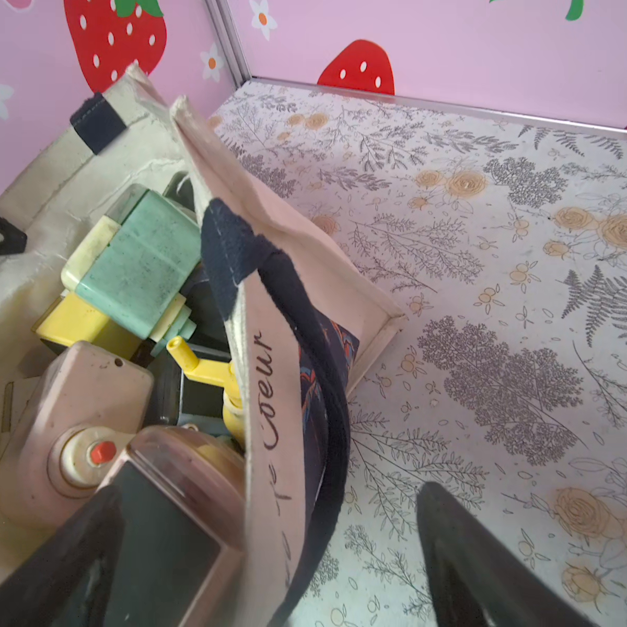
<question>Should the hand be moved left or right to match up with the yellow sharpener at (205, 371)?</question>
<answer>left</answer>
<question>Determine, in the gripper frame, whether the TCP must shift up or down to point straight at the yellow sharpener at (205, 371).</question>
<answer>down</answer>
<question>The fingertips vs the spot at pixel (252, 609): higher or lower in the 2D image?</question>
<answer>higher</answer>
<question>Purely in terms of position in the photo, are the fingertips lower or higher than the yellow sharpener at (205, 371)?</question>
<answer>lower</answer>
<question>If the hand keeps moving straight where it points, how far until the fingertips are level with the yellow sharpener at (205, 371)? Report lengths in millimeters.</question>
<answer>110</answer>
